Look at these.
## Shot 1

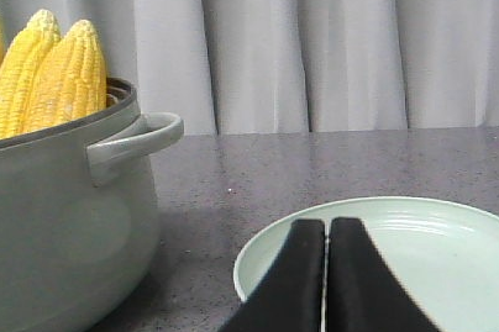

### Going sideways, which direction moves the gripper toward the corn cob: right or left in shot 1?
Left.

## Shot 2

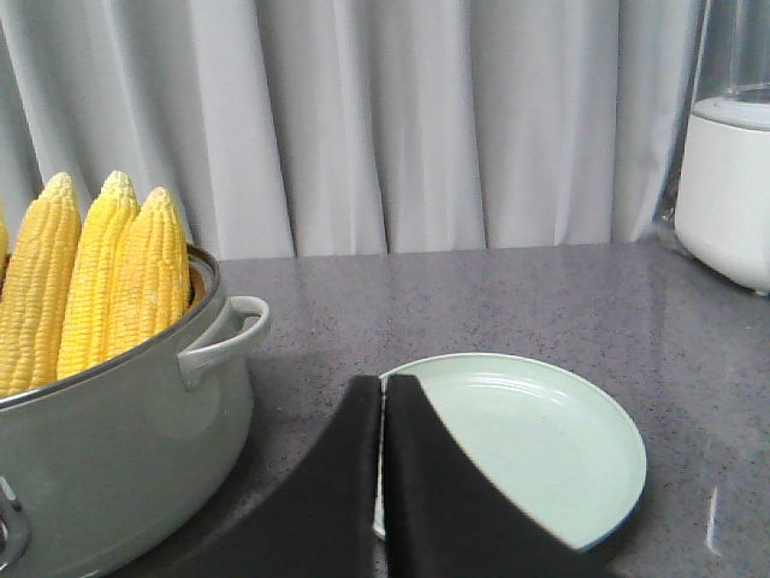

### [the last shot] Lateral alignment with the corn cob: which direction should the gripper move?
Left.

